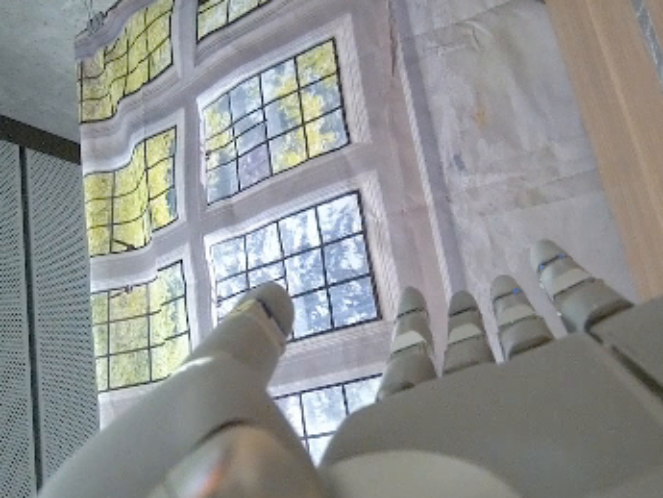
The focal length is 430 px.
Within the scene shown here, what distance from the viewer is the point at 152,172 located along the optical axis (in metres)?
0.840

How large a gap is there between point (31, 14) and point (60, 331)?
76.3cm

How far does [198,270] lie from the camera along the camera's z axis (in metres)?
0.737

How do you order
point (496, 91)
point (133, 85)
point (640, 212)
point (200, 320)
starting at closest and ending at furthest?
1. point (640, 212)
2. point (496, 91)
3. point (200, 320)
4. point (133, 85)

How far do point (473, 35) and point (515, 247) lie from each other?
27.6 cm

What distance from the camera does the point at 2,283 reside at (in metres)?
1.333

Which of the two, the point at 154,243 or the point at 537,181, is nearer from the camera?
the point at 537,181

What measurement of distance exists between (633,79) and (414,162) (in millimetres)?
304

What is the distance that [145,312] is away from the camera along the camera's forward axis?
0.837 metres

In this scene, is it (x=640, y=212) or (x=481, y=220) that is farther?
(x=481, y=220)

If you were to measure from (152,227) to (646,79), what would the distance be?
30.53 inches

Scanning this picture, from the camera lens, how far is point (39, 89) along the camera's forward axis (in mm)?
1408

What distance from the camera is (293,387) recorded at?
1.971 ft

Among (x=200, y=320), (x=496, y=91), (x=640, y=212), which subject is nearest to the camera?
(x=640, y=212)

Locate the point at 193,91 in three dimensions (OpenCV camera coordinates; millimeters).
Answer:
(-233, -253, 818)

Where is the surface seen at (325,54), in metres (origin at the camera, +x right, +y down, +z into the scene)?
(-0.003, -0.269, 0.671)

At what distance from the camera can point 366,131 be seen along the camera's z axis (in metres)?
0.612

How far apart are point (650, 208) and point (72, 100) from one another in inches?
61.95

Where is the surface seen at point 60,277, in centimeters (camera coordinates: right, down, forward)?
(-78.6, 8.4, 143.2)

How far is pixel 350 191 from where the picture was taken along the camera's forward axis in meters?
0.607

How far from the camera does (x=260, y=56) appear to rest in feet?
2.420

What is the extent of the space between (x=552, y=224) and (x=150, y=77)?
2.554 feet

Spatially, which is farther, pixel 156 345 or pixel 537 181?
pixel 156 345
